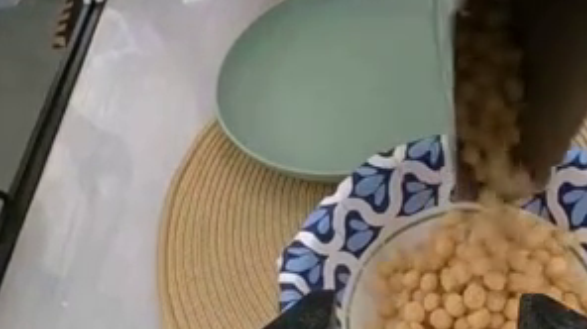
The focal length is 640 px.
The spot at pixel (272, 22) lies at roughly 52 cm from the camera.
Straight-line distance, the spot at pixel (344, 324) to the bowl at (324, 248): 4 cm.
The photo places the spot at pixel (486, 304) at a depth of 29 cm.
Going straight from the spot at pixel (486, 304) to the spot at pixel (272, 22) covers 31 cm.
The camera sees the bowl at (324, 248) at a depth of 33 cm.
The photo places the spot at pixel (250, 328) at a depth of 36 cm.
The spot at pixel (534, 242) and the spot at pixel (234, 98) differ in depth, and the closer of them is the spot at pixel (534, 242).
